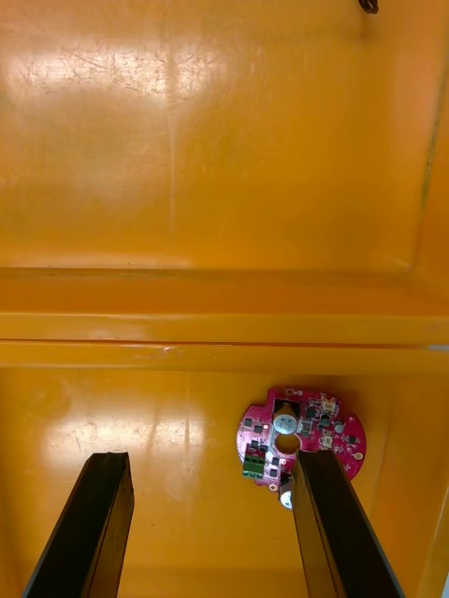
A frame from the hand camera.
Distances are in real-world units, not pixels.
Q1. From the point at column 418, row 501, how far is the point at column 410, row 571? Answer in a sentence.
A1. The segment joining the point at column 418, row 501 and the point at column 410, row 571 has a length of 5.4 cm.

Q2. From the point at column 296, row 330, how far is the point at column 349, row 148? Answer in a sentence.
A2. The segment joining the point at column 296, row 330 and the point at column 349, row 148 has a length of 11.4 cm.

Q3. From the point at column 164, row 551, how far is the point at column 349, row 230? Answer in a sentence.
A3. The segment joining the point at column 164, row 551 and the point at column 349, row 230 has a length of 29.9 cm.

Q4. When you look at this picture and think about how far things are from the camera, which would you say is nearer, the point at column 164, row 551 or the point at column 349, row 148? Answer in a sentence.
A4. From the camera's viewpoint, the closer of the point at column 164, row 551 and the point at column 349, row 148 is the point at column 349, row 148.

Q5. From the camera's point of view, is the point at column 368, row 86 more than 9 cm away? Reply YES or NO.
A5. YES

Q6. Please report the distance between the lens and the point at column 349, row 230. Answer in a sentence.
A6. As far as I can tell, the point at column 349, row 230 is 22.7 cm from the camera.

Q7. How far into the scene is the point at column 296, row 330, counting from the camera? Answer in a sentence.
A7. In camera coordinates, the point at column 296, row 330 has a depth of 17.9 cm.

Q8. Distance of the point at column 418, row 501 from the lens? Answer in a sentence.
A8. The estimated depth of the point at column 418, row 501 from the camera is 23.1 cm.

